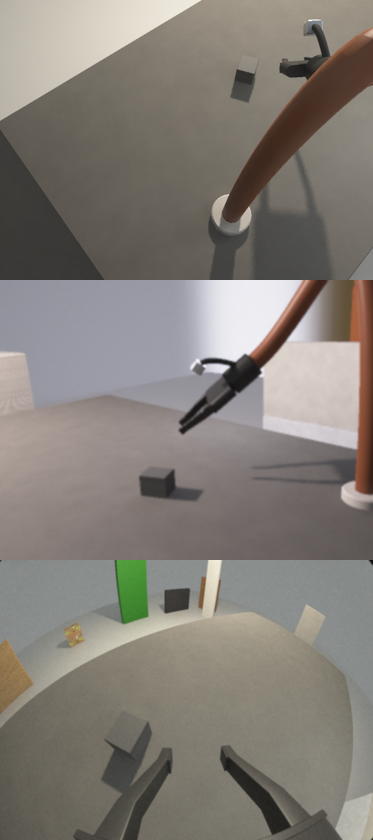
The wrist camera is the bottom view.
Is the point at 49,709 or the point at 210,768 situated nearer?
the point at 210,768

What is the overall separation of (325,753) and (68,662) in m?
2.349

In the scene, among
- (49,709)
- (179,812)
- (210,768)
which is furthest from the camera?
(49,709)

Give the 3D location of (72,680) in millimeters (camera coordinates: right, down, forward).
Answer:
(-342, -59, 335)

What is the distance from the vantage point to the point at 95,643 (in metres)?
1.682

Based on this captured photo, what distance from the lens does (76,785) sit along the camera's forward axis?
17.6cm

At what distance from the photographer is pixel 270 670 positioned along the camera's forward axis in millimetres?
419

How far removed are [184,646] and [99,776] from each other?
0.435 m

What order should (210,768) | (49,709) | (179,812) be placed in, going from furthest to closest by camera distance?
(49,709) → (210,768) → (179,812)

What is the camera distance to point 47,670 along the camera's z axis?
130.3 centimetres

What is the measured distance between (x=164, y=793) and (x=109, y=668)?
1.160 feet

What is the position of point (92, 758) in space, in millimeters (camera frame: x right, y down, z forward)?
(-176, 110, 215)

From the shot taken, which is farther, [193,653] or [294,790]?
[193,653]

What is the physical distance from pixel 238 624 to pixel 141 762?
762 millimetres

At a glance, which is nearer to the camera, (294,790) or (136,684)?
(294,790)

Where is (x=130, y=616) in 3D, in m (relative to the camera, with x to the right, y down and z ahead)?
(-0.955, -1.417, 2.054)

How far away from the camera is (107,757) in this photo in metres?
0.222

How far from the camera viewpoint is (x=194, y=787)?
20.5 cm

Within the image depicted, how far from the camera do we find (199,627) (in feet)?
1.872

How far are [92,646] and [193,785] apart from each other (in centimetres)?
215.2

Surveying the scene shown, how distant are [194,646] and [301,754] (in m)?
0.446

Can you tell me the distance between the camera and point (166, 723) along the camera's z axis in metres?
0.277

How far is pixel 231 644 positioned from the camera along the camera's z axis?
0.496 metres
